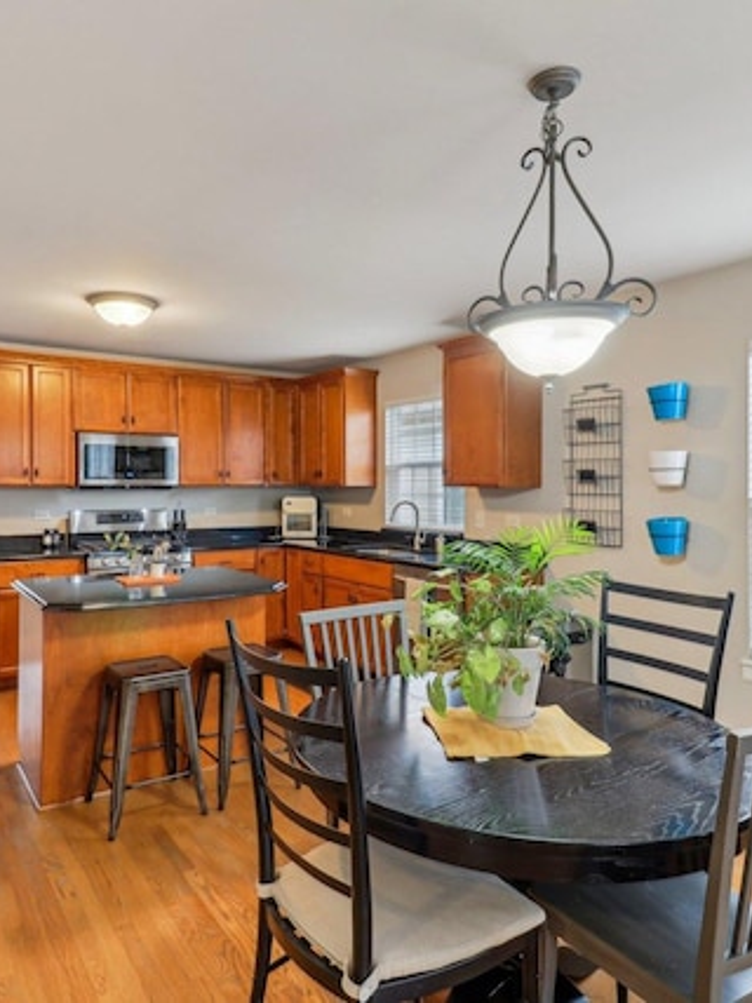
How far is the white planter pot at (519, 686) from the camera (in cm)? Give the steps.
Opposite edges: (527, 647), (514, 727)
Real span: about 20.9 cm
Span in pixels = sqrt((527 - 514)^2 + (727 - 647)^2) = 81 px
Focal length: about 730 px
Depth = focal length * real span / span in pixels = 730 * 20.9 / 81 = 188.4 cm
